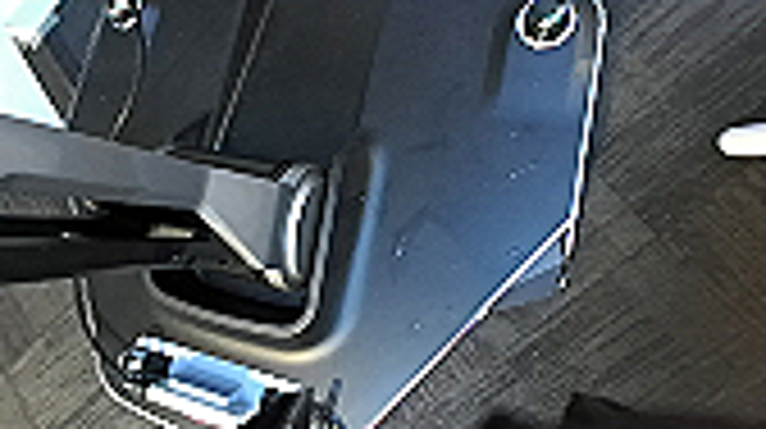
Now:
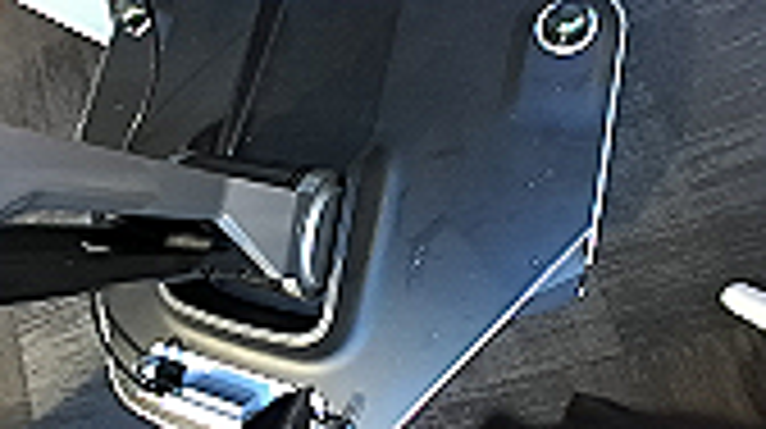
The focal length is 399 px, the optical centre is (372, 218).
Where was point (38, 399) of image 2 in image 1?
out of view
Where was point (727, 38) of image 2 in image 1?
out of view
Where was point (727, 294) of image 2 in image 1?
[724, 143]
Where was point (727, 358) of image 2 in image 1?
[749, 201]
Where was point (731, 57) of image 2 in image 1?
out of view
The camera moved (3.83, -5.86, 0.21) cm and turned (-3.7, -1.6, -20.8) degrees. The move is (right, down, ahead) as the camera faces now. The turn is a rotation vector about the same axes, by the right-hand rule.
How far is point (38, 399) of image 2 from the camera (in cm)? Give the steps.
Same point in image 1: out of view, so can't triangulate
Depth ~ 92.4 cm
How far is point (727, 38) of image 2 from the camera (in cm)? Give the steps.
Same point in image 1: out of view, so can't triangulate
Depth ~ 57.6 cm
